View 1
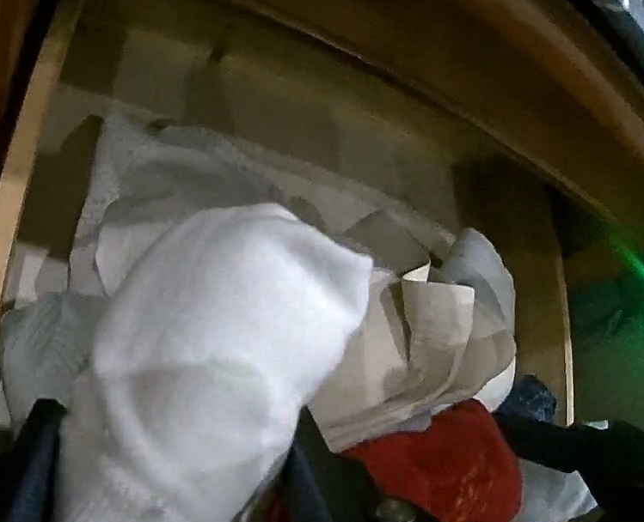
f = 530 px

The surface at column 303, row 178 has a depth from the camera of 0.33m.
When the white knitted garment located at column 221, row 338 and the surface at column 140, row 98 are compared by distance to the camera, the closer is the white knitted garment located at column 221, row 338.
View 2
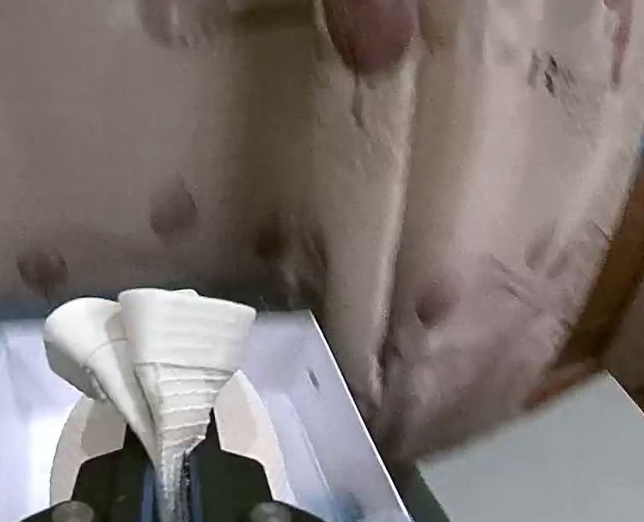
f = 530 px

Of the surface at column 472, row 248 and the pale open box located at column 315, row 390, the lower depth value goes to the pale open box located at column 315, row 390.
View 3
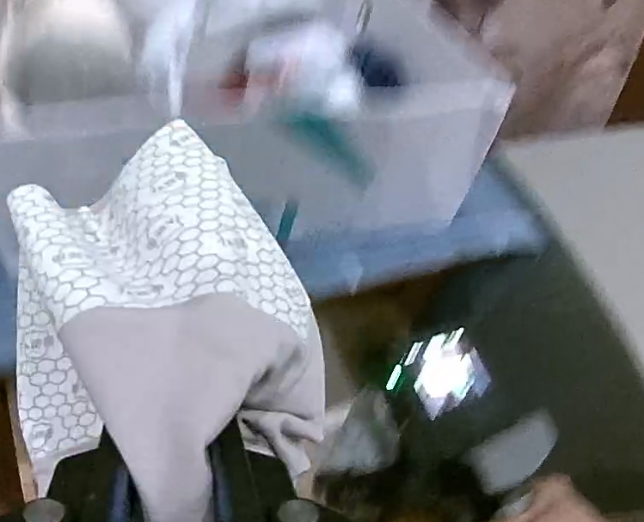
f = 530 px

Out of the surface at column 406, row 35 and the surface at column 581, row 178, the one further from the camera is the surface at column 581, row 178.
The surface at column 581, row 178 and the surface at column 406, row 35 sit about 0.26m from each other.
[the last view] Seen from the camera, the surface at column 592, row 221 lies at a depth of 0.46m.
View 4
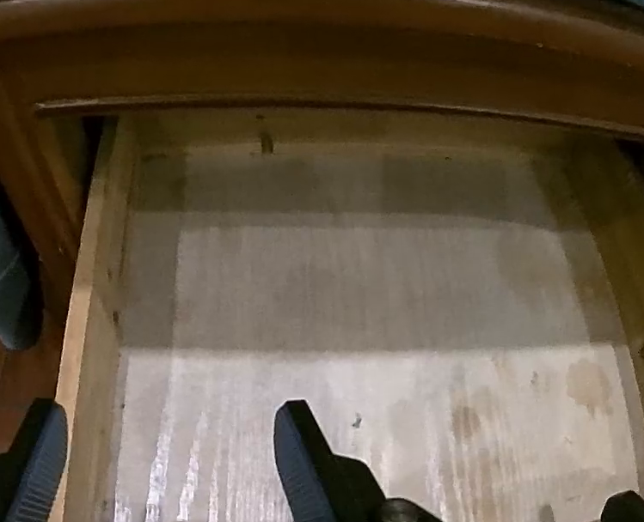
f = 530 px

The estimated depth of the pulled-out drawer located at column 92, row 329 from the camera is 0.23m.
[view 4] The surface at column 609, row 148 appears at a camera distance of 0.35m.
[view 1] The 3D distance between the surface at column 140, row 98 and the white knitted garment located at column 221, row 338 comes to 0.22m.
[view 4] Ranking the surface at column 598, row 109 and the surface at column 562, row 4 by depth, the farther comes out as the surface at column 598, row 109.
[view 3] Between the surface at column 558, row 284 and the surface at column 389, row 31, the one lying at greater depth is the surface at column 558, row 284.
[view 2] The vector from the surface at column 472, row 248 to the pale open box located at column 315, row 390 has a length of 0.26m.
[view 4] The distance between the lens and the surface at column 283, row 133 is 0.36m.
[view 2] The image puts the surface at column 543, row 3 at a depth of 0.48m.
